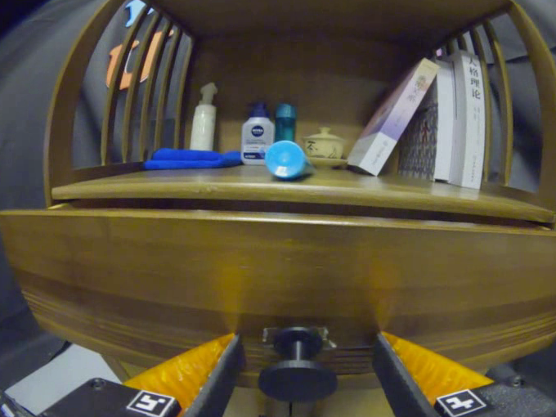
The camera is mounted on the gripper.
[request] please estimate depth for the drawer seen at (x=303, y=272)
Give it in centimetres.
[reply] Somewhere near 12.3 centimetres.
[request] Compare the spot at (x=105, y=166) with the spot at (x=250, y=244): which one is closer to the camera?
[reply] The spot at (x=250, y=244) is nearer the lens.
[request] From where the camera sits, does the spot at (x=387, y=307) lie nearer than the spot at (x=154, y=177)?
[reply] yes
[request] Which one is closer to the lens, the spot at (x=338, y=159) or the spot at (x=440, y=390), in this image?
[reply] I'd say the spot at (x=440, y=390).
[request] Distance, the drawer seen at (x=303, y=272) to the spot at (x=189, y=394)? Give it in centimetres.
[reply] About 8.5 centimetres apart.
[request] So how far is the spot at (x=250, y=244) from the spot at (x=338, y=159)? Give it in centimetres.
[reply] Close to 35.4 centimetres.
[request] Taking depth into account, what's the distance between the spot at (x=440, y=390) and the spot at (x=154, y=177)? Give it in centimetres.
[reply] I'd say 30.2 centimetres.
